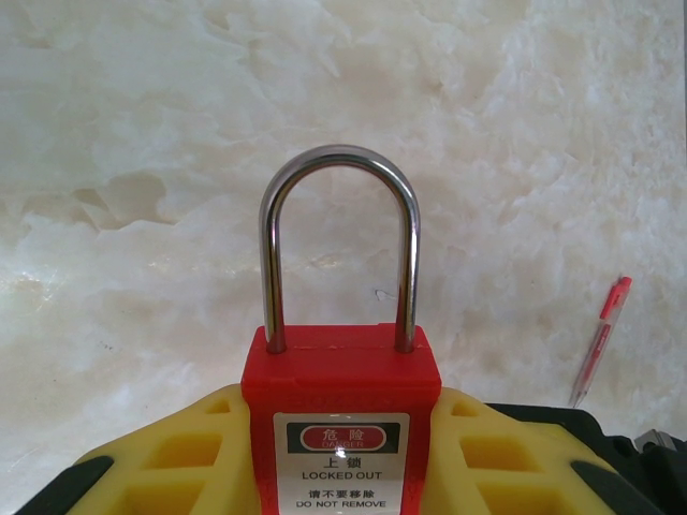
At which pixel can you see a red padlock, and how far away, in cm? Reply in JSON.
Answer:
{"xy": [341, 392], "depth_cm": 8.0}

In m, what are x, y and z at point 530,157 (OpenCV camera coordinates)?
(0.162, -0.087, 0.350)

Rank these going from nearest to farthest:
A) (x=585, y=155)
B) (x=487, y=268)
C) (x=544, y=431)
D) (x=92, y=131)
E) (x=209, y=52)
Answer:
(x=544, y=431) < (x=92, y=131) < (x=209, y=52) < (x=487, y=268) < (x=585, y=155)

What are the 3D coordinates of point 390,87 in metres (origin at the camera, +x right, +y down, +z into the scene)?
(0.036, -0.116, 0.280)

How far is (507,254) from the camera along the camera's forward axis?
33.7 centimetres

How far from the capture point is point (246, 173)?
9.20 inches

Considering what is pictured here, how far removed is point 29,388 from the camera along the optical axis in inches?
7.33

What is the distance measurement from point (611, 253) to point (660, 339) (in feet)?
0.448

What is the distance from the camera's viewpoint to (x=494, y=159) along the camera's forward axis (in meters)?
0.329

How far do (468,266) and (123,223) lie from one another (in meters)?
0.232

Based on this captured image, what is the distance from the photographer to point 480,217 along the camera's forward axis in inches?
12.69

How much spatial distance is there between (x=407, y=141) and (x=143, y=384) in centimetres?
21.8

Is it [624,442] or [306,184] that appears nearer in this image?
[624,442]

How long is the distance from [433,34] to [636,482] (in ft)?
0.941

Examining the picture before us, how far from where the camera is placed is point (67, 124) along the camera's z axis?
193 mm

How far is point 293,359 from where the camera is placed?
0.280 ft

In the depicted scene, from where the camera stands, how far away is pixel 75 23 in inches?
7.64

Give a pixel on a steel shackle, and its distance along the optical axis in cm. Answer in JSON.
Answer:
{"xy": [339, 156], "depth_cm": 7.7}

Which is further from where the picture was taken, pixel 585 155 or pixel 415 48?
pixel 585 155
